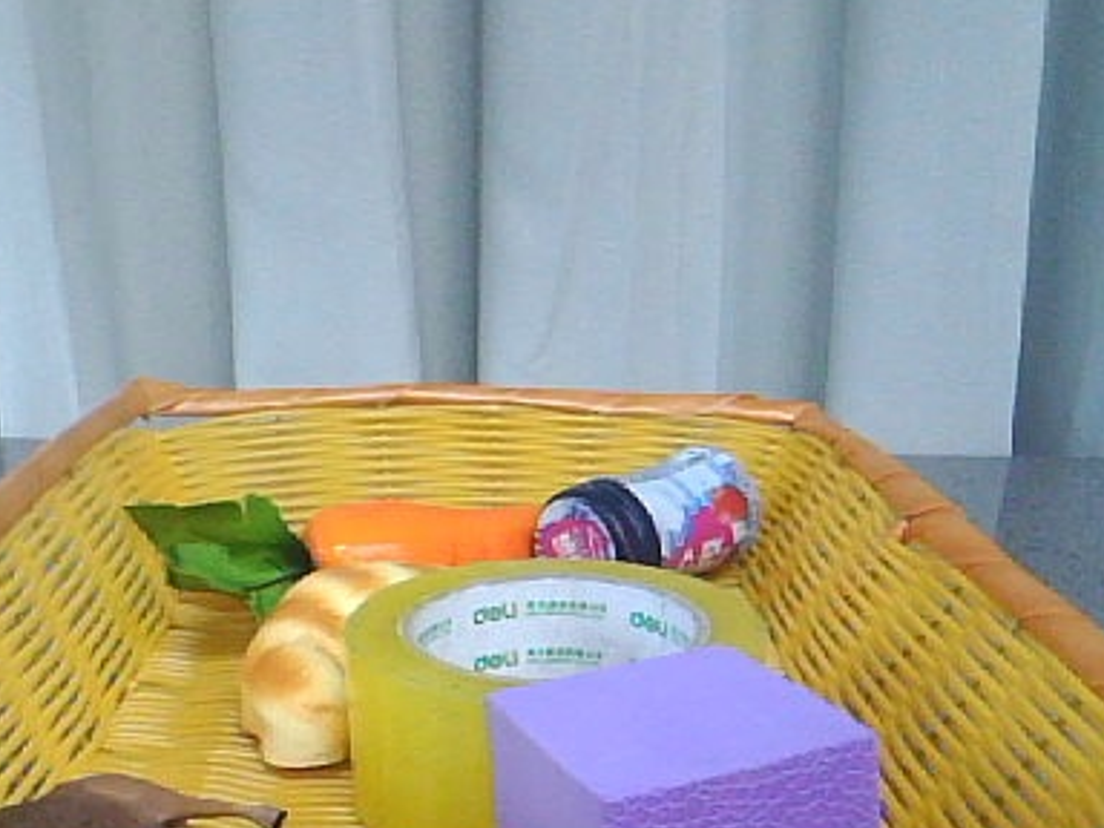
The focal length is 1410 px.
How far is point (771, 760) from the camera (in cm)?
26.3
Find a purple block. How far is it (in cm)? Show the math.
Pixel: (674, 757)
Opposite edges: (495, 751), (877, 757)
Span in pixels = sqrt((877 - 495)^2 + (757 - 751)^2) = 382 px
True span ≈ 7.7 cm
Depth = focal length * true span / span in pixels = 1410 * 7.7 / 382 = 28.4 cm
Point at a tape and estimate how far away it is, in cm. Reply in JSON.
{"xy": [406, 751], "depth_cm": 34.2}
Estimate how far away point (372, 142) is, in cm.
68.7
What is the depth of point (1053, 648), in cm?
33.3
